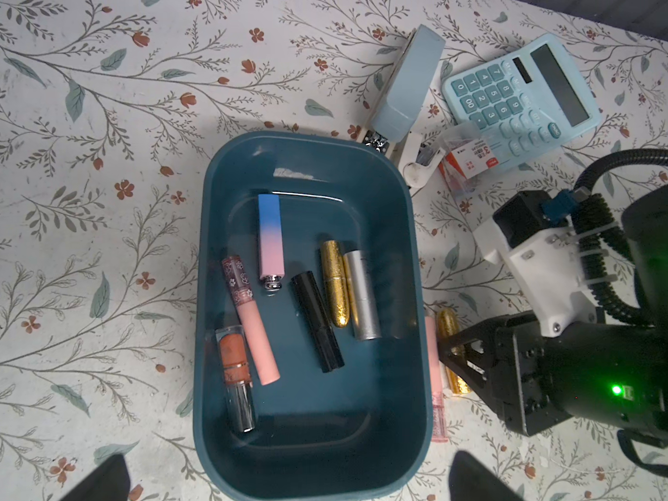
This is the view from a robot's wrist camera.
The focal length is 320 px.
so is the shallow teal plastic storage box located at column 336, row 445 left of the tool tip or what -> no
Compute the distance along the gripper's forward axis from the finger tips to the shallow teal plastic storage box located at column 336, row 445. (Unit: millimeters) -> approximately 122 mm
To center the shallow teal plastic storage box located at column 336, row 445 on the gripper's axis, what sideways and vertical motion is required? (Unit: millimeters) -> right 42 mm, then down 144 mm
